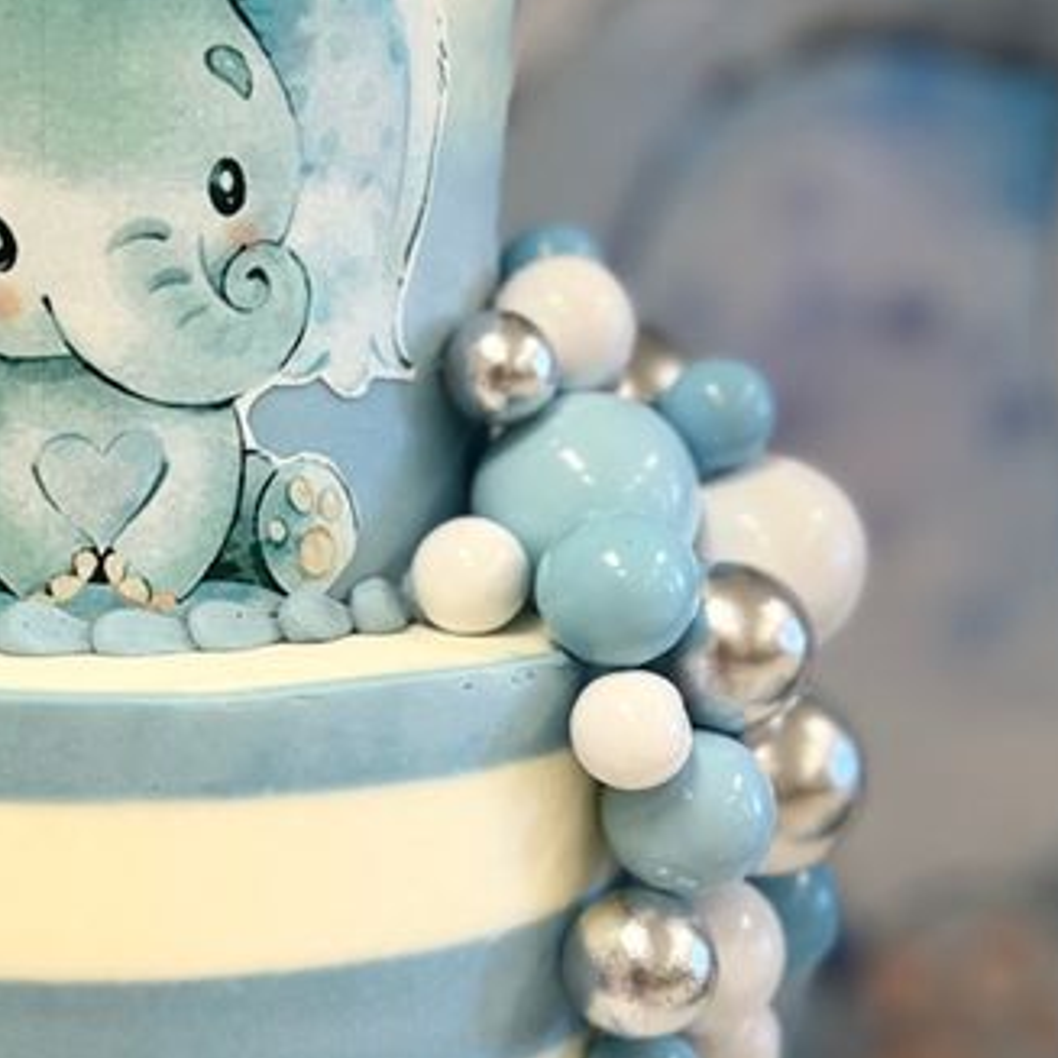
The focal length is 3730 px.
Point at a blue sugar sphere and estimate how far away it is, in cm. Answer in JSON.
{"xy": [587, 470], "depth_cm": 72.9}
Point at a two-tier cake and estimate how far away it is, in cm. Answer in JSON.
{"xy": [72, 577], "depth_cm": 71.2}
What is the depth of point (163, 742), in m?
0.68
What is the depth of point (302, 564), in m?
0.72
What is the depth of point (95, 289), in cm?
69.7
